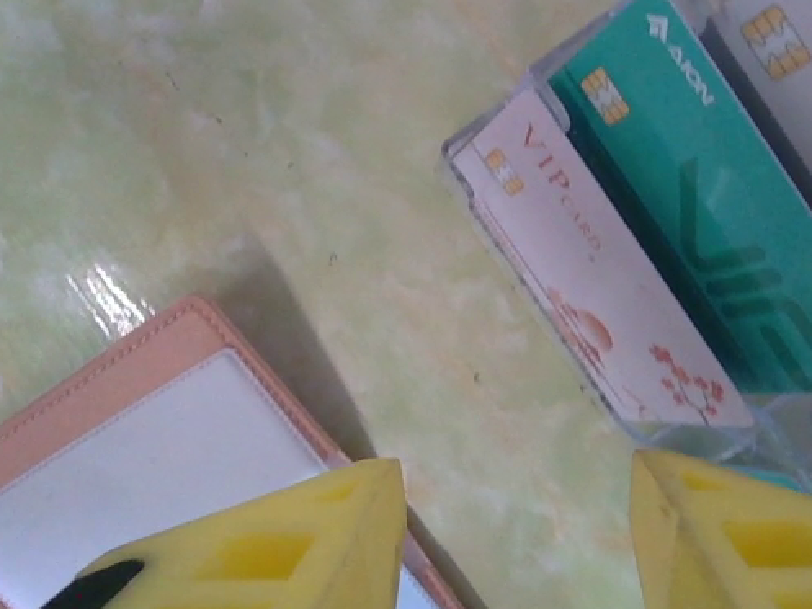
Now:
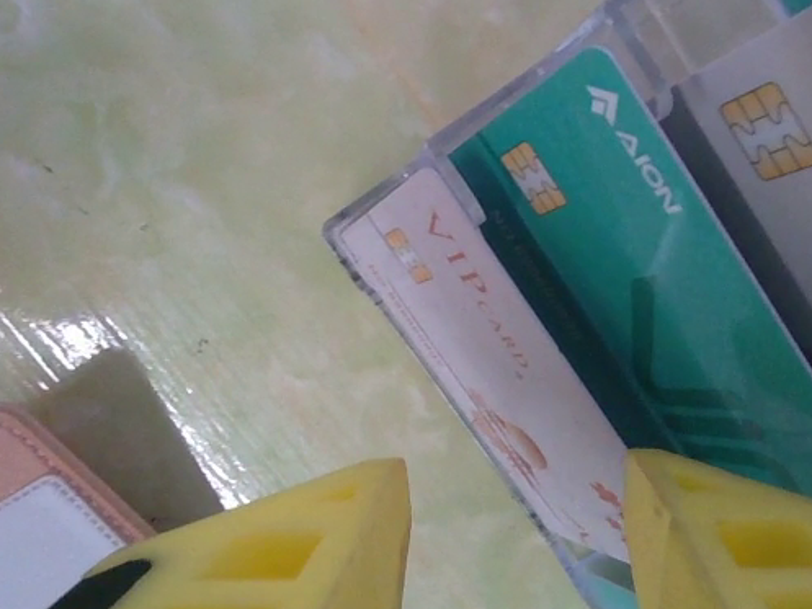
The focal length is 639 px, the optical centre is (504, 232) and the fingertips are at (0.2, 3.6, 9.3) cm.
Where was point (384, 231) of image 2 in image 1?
[485, 154]
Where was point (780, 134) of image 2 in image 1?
[783, 43]
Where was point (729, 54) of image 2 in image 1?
out of view
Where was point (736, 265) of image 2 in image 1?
[757, 143]
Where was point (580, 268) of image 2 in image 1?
[640, 165]
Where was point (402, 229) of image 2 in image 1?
[501, 148]
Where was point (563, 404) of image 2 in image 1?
[627, 276]
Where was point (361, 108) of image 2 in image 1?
[460, 69]
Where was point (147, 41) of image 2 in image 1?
[296, 21]
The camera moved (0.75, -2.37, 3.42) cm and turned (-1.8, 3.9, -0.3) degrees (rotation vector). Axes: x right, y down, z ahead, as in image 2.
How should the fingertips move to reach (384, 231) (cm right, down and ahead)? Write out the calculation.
In image 1: (485, 154)
Lens distortion: small
With the camera's turn undone = (485, 154) rotated by (1.8, -3.9, 0.3) degrees = (442, 133)
Disparity in y = 133 - 231 = -98 px
Pixels from centre = 133 - 232 = -99 px
Depth = (focal length × move down - pixels from centre × move ahead) / disparity = (639 × (-2.37) - (-99) × 3.42) / (-98) = (-1514.43 - (-338.58)) / (-98) = -1175.85 / (-98) = 12.0 cm
Right of the camera = (x - centre x) × depth / focal length = (384 - 504) × 12.0 / 639 = -2.3 cm
Down from the camera = (y - centre y) × depth / focal length = (231 - 232) × 12.0 / 639 = 0.0 cm
From the fingertips = (right, down, depth) - fingertips = (-2.3, 0.0, 12.0) - (0.2, 3.6, 9.3) = (-2.5, -3.6, 2.7) cm
Would closing now pinch that exact spot? no
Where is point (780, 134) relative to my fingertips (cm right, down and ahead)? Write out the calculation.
In image 1: (783, 43)
Lens distortion: small
With the camera's turn undone = (783, 43) rotated by (1.8, -3.9, 0.3) degrees = (736, 28)
Disparity in y = 28 - 134 = -106 px
Pixels from centre = 28 - 232 = -204 px
Depth = (focal length × move down - pixels from centre × move ahead) / disparity = (639 × (-2.37) - (-204) × 3.42) / (-106) = (-1514.43 - (-697.68)) / (-106) = -816.75 / (-106) = 7.7 cm
Right of the camera = (x - centre x) × depth / focal length = (780 - 504) × 7.7 / 639 = 3.3 cm
Down from the camera = (y - centre y) × depth / focal length = (134 - 232) × 7.7 / 639 = -1.2 cm
From the fingertips = (right, down, depth) - fingertips = (3.3, -1.2, 7.7) - (0.2, 3.6, 9.3) = (3.1, -4.8, -1.6) cm
Would closing now pinch that exact spot? no
